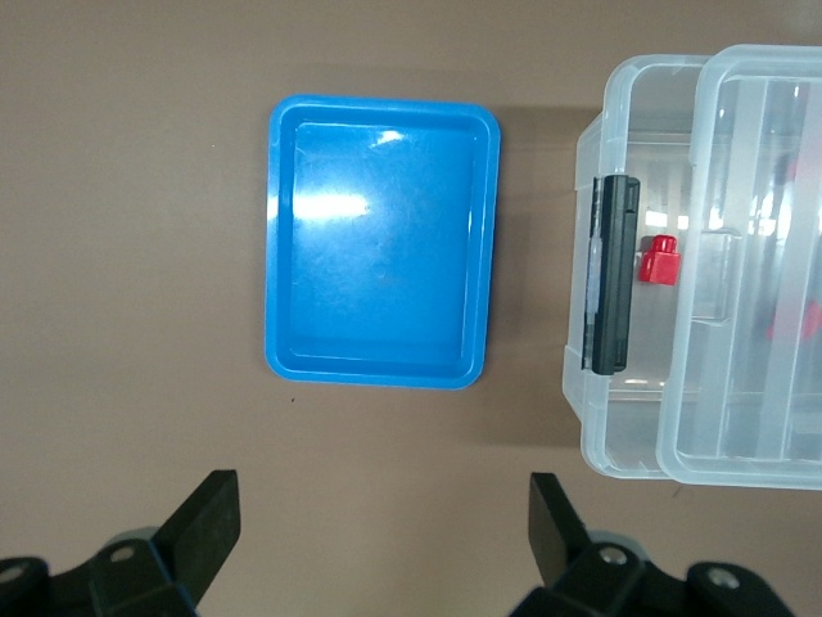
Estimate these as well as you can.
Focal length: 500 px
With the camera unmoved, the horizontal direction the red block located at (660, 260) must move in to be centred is left.
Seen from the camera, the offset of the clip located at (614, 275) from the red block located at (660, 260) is 109mm left, 28mm down and 135mm back.
